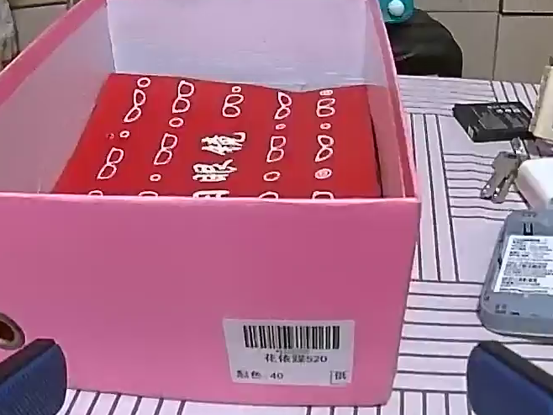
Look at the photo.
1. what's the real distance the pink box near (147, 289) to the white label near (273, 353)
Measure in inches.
It comes to 2.3 in.
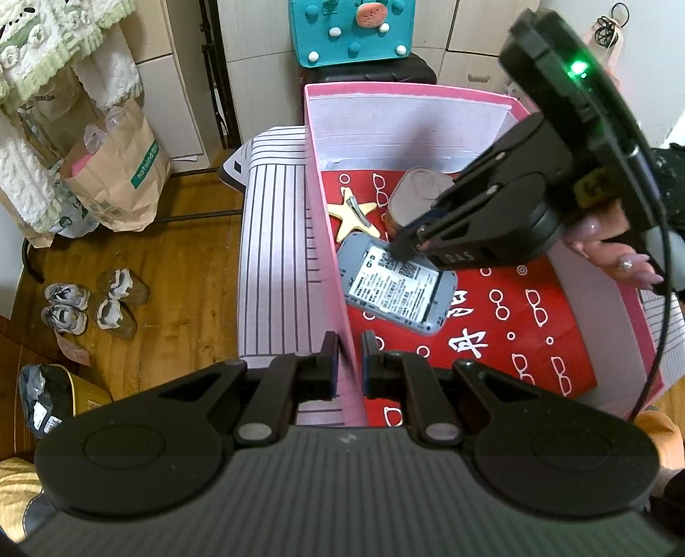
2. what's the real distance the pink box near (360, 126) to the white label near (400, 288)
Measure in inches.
It comes to 5.9 in.
